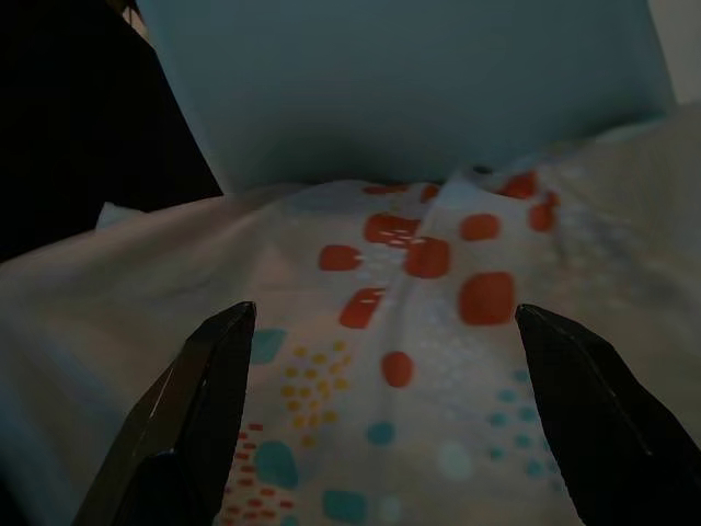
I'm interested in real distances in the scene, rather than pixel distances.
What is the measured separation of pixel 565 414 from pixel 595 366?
0.045 ft

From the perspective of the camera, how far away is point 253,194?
39.4 cm

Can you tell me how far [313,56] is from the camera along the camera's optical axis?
326 mm

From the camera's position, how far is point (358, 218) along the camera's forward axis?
1.183ft

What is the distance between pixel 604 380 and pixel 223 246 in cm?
31.4

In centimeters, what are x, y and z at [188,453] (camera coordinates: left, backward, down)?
(2.6, -7.1, 3.2)

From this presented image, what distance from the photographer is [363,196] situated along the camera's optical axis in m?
0.379

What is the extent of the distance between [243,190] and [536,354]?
342mm

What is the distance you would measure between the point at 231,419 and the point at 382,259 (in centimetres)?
24.2

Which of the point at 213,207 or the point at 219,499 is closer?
the point at 219,499

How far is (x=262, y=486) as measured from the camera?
0.822 ft

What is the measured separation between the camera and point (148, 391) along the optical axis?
0.077 meters

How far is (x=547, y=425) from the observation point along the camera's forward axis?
0.098 m

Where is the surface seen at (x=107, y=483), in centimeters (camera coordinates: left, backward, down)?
(3.5, -6.2, 3.2)

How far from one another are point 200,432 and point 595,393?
70 mm

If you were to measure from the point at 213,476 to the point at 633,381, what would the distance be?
78mm

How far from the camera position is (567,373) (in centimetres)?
9.0

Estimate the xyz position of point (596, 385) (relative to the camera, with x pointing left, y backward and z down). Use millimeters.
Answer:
(-44, -80, 23)

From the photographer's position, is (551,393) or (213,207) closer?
(551,393)

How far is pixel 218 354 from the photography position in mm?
87
